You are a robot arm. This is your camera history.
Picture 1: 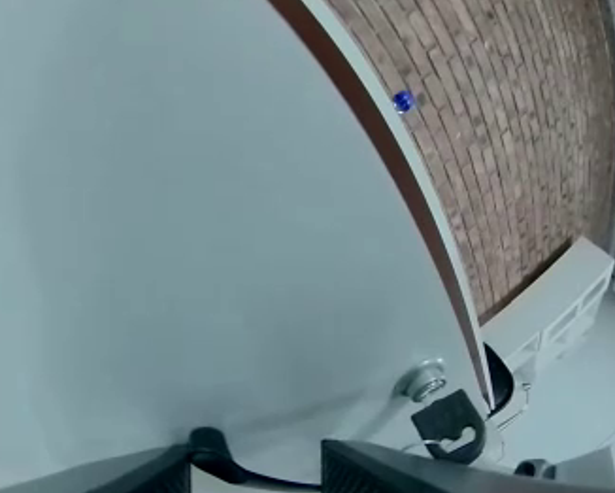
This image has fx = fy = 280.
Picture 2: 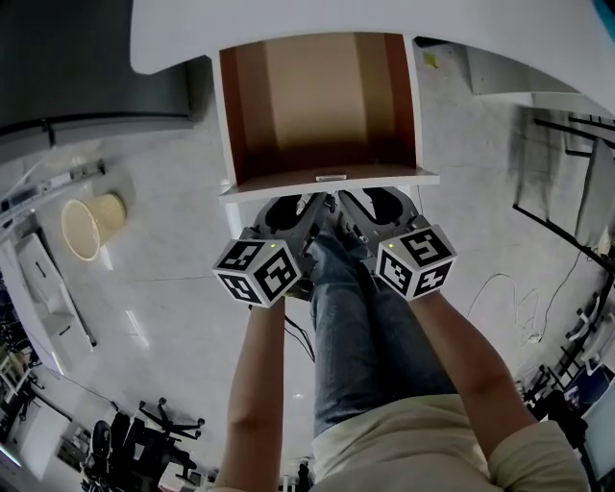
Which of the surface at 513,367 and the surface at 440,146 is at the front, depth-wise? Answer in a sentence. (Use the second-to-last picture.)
Looking at the surface at 513,367 and the surface at 440,146, the camera sits closer to the surface at 440,146.
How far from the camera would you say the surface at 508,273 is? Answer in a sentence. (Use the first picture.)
The range from the camera to the surface at 508,273 is 152cm.
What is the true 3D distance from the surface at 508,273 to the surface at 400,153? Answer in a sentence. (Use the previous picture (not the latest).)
The vector from the surface at 508,273 to the surface at 400,153 has a length of 167cm.
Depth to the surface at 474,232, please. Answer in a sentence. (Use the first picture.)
From where the picture was taken, the surface at 474,232 is about 126cm away.
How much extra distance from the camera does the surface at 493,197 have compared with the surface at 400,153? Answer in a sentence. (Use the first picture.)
The camera's distance to the surface at 493,197 is greater than its distance to the surface at 400,153 by 94cm.
